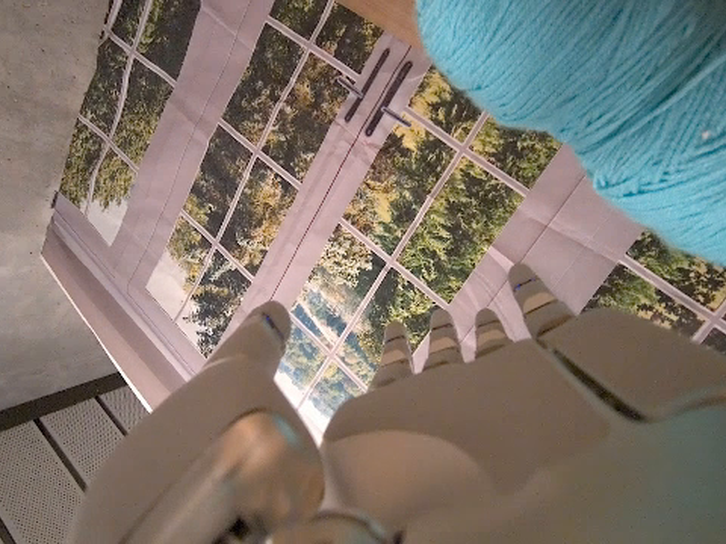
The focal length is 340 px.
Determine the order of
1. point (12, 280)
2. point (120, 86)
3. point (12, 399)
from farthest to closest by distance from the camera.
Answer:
1. point (12, 399)
2. point (12, 280)
3. point (120, 86)

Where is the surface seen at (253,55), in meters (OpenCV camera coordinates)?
(-0.211, -0.386, 0.669)

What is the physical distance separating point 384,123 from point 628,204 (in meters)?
0.428

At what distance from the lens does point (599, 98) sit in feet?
0.583

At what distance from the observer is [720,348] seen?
0.420 m

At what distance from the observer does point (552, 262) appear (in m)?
0.485

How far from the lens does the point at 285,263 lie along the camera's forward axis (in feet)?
2.149

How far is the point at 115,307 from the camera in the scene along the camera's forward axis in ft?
2.801

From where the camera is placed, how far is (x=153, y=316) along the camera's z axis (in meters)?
0.796

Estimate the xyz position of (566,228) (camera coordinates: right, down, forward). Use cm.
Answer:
(29.5, -5.7, 47.8)

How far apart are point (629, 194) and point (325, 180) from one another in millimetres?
482

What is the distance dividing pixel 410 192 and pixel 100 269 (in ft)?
2.662

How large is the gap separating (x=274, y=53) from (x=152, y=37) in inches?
12.94

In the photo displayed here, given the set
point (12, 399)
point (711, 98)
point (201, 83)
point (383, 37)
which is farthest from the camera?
point (12, 399)

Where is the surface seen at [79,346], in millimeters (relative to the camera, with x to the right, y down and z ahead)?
(-1111, 272, 1355)

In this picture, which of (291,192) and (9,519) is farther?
(9,519)

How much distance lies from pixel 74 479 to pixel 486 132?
64.57 inches

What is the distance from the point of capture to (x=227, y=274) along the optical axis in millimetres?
712

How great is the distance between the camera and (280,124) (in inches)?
25.39

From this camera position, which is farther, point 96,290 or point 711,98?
point 96,290

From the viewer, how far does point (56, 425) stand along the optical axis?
1308 millimetres

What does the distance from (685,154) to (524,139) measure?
14.08 inches

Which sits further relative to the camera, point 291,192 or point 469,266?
point 291,192
